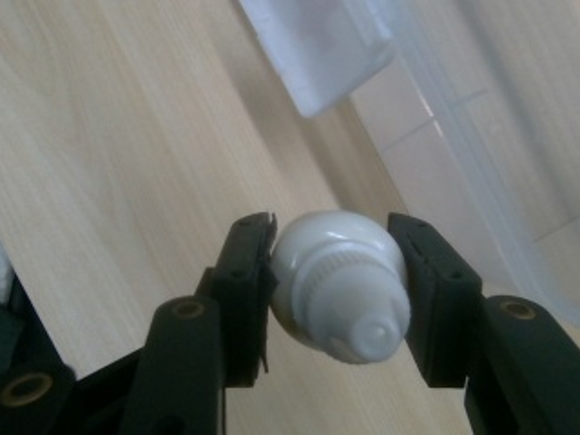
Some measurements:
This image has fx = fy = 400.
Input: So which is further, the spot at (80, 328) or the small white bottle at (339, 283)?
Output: the spot at (80, 328)
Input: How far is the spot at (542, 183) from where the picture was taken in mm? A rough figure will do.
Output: 239 mm
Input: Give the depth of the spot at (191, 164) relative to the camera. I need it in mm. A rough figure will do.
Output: 226 mm
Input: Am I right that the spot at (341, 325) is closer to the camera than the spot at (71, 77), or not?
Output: yes
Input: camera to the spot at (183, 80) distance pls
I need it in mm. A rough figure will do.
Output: 226 mm
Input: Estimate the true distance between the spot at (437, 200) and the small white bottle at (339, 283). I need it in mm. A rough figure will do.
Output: 182 mm
